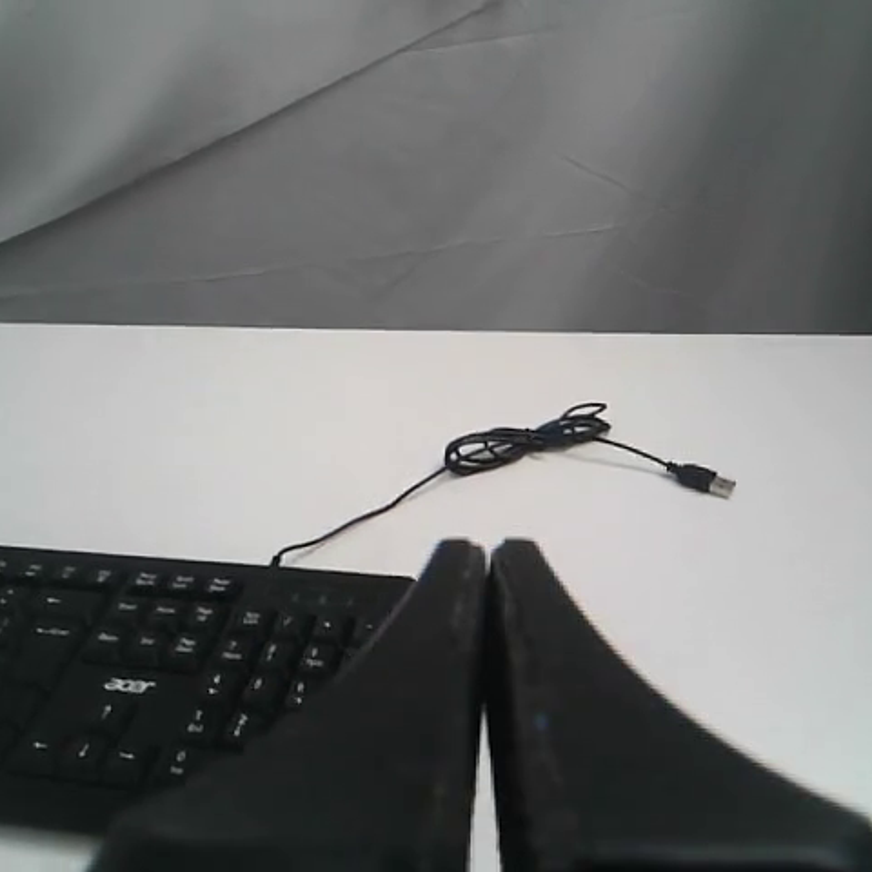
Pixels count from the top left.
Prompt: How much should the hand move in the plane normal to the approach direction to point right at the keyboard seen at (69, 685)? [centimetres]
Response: Left 17.7 cm, then down 18.3 cm

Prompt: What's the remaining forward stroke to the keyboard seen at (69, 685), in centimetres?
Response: 23.0 cm

